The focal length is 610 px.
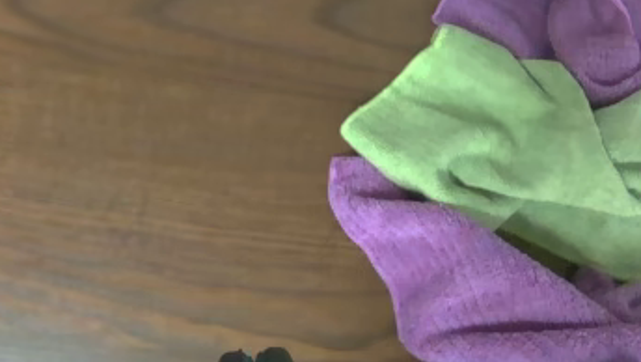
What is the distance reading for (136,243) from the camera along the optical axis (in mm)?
420

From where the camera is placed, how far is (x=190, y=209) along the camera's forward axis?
42.8cm

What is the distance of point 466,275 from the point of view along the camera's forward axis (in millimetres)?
398

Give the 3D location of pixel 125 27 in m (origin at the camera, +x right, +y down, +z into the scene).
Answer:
(-0.148, -0.117, 0.442)

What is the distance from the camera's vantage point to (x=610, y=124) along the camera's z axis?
0.409m

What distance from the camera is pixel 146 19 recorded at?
44.5 cm

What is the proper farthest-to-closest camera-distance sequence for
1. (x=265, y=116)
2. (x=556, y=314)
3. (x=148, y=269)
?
(x=265, y=116) > (x=148, y=269) > (x=556, y=314)

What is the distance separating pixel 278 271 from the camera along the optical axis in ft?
1.411

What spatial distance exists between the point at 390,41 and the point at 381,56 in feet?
0.046

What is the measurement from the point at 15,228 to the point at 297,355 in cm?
21.9

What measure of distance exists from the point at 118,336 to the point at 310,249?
0.148 meters

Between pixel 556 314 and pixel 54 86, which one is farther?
pixel 54 86

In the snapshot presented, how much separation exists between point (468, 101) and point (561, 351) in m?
0.174

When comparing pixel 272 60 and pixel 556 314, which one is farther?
pixel 272 60

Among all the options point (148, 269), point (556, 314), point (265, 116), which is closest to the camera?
point (556, 314)

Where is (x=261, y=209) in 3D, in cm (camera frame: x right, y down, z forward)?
(-4.3, 2.1, 43.5)

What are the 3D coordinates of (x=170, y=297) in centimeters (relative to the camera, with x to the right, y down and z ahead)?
(-10.6, 8.2, 41.8)

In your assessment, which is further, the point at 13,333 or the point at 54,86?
the point at 54,86

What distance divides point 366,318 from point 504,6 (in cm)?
24.4

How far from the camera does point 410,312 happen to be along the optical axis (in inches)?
16.36

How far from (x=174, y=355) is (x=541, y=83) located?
1.027 ft

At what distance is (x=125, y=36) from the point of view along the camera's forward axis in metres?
0.441

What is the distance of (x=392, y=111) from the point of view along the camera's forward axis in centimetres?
44.0
